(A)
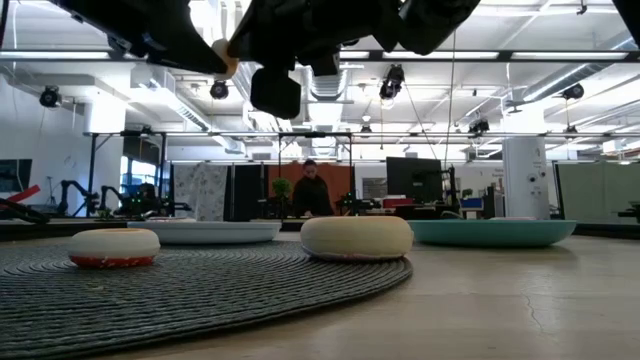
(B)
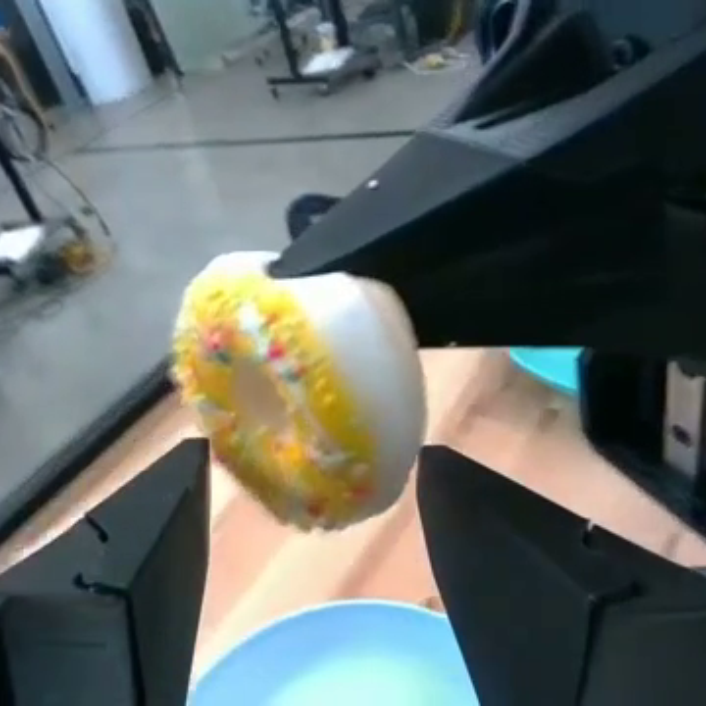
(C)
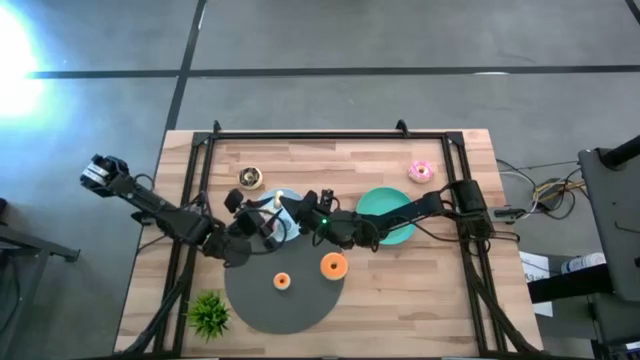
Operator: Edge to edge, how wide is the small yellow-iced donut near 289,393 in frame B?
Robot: about 4.1 centimeters
